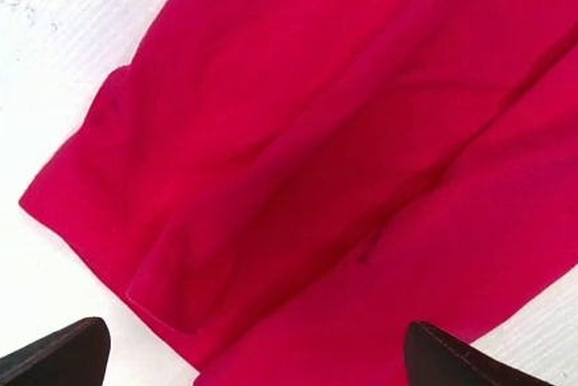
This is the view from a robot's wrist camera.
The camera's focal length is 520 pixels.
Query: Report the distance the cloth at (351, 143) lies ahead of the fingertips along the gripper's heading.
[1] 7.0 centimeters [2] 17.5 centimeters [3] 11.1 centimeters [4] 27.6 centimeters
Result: [3]
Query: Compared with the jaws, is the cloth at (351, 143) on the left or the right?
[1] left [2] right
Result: [2]
